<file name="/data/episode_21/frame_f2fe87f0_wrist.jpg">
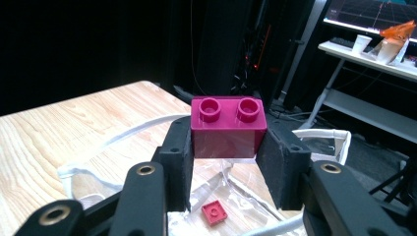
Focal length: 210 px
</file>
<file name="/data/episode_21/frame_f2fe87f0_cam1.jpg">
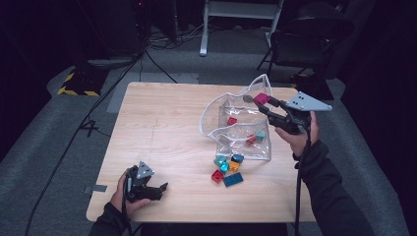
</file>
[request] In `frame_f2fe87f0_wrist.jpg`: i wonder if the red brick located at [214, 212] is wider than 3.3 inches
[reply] no
